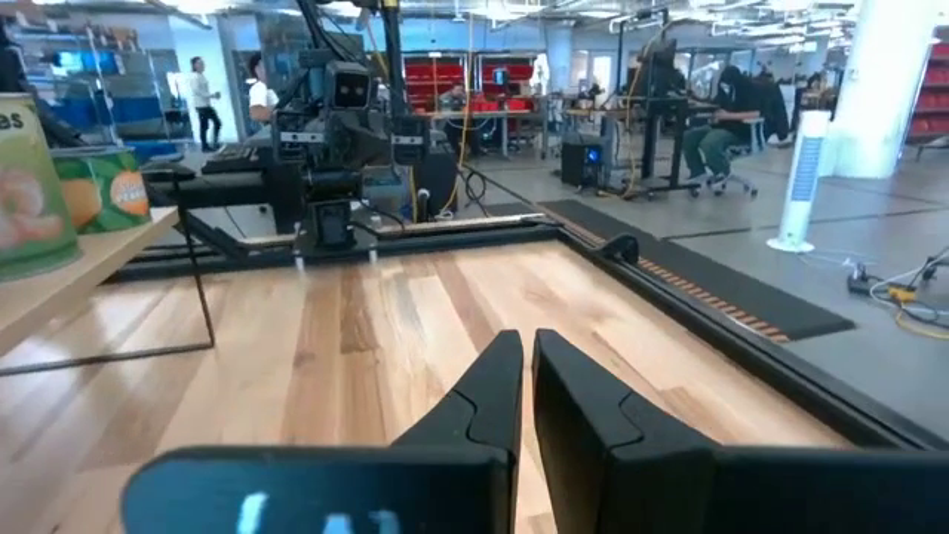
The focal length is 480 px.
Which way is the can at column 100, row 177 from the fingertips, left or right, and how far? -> It comes to 11.6 in left.
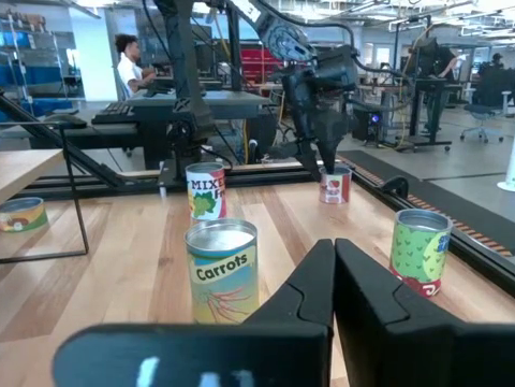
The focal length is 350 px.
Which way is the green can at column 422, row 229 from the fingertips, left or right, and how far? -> It comes to 4.8 in right.
